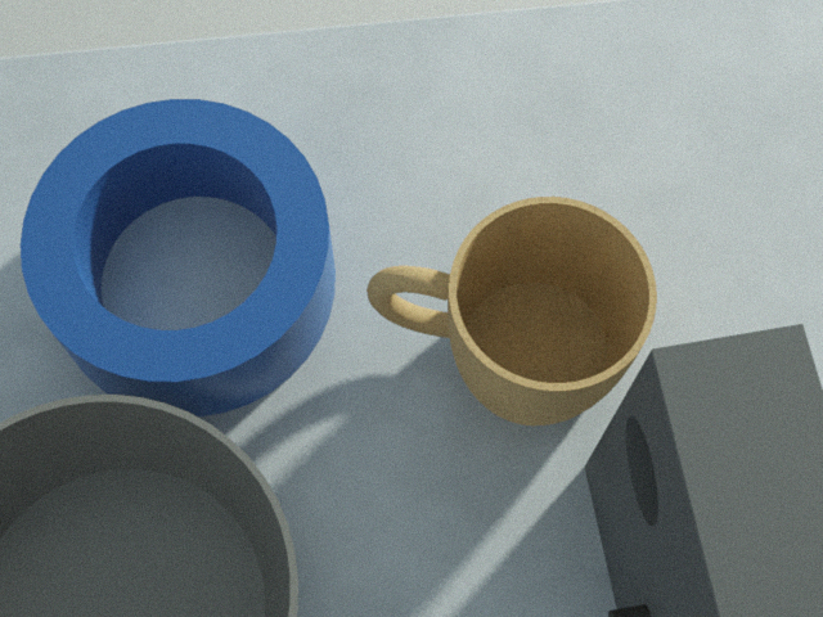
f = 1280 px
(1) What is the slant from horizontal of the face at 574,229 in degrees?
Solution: 89°
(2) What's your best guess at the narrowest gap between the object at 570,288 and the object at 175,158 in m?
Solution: 0.017m
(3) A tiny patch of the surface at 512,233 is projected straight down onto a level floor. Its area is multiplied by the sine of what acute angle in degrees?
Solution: 2°
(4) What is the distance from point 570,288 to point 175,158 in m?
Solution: 0.164m
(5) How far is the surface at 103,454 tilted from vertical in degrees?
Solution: 23°
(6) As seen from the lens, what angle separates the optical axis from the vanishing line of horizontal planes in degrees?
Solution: 70°
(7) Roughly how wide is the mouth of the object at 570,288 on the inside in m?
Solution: 0.067m
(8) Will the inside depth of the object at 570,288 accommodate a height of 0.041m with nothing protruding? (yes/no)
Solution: yes
